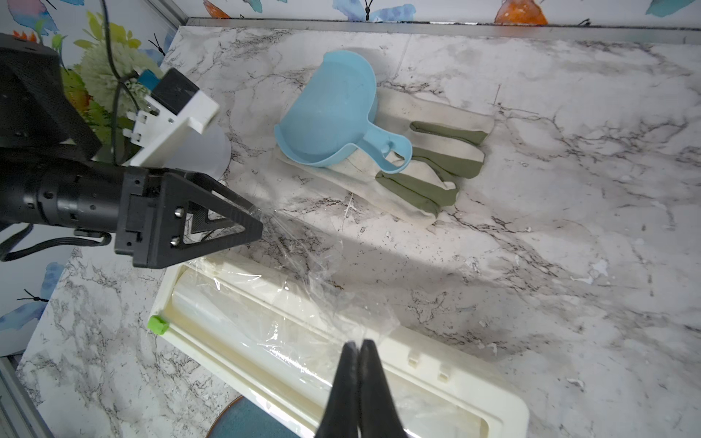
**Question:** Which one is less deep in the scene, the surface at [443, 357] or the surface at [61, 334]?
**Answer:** the surface at [443, 357]

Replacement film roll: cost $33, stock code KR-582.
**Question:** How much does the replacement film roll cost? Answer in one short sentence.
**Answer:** The replacement film roll costs $33.

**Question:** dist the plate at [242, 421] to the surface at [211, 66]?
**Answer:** 52.1 cm

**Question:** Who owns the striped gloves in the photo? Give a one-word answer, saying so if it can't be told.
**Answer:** Unknown

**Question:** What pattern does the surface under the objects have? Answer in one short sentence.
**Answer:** The surface has a white and grey marble pattern.

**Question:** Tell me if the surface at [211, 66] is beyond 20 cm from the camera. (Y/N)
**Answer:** Y

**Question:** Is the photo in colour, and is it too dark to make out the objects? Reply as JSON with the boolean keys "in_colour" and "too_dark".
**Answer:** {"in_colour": true, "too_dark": false}

